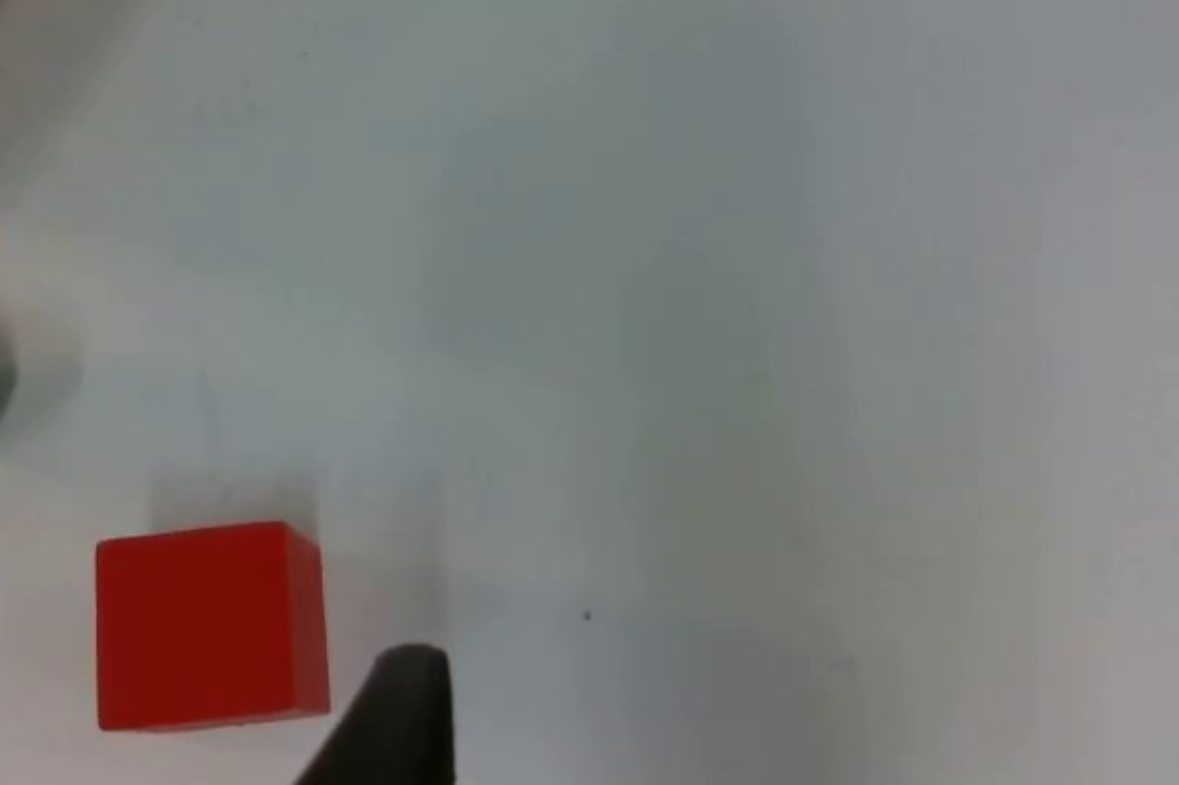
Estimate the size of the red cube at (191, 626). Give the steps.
Real span ≈ 6.2 cm
Edges: (97, 633), (323, 618)
Apparent span = √((323 - 97)² + (633 - 618)²) = 226 px
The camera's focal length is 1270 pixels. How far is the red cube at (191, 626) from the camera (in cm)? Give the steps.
Distance = focal length · real span / apparent span = 1270 · 6.2 / 226 = 34.8 cm
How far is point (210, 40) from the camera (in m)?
0.433
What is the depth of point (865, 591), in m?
0.371
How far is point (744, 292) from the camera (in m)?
0.399
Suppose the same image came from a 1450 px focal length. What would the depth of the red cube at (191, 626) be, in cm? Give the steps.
Distance = focal length · real span / apparent span = 1450 · 6.2 / 226 = 39.8 cm
